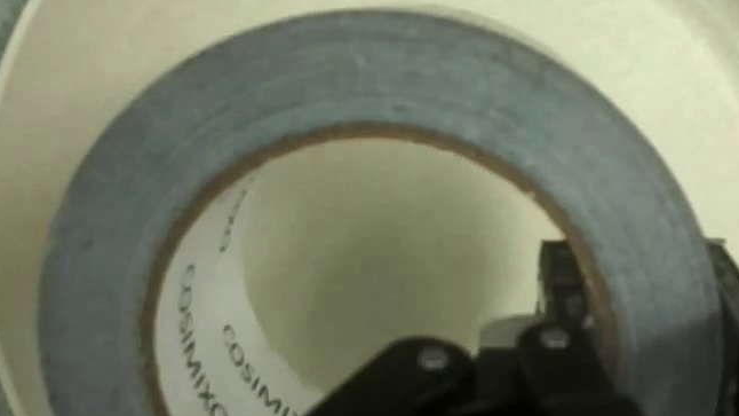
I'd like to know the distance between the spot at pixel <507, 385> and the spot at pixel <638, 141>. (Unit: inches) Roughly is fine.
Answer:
approximately 2 inches
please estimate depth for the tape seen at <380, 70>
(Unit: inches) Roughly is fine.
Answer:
approximately 5 inches
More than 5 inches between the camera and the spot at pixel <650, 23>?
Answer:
yes
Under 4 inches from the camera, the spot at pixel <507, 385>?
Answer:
no
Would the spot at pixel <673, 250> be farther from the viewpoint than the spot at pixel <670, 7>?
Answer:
no
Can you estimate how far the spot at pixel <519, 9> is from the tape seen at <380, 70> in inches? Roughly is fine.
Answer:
approximately 4 inches
